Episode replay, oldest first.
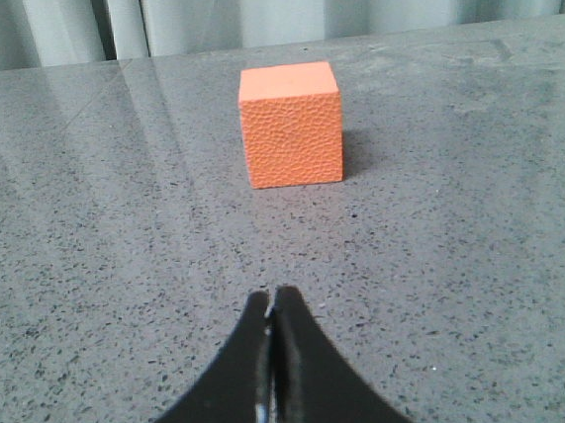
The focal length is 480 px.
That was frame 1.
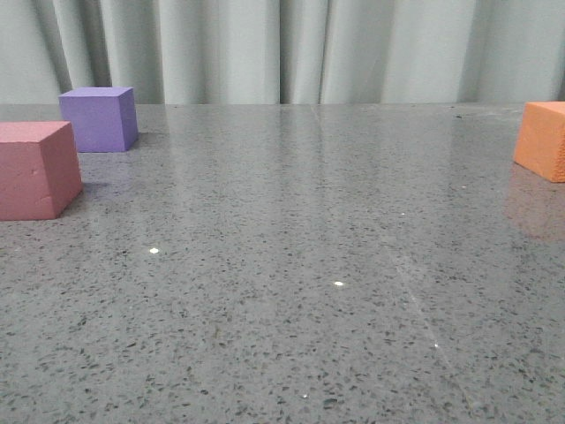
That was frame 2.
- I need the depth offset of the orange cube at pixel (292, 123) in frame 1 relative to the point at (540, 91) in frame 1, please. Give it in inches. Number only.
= -4.5
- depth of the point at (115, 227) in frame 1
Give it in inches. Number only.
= 11.7
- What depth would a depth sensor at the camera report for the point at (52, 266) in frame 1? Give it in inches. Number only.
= 10.7
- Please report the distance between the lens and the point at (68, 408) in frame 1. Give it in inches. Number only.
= 7.6
